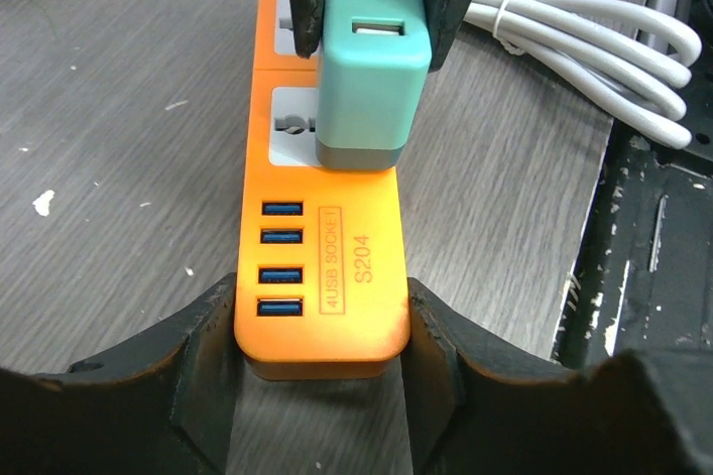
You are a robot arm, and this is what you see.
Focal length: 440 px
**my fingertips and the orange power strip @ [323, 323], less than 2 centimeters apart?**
no

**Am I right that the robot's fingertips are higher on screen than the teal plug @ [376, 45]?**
no

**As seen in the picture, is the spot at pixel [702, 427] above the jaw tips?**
no

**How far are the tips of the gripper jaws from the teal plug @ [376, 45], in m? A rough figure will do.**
0.08 meters

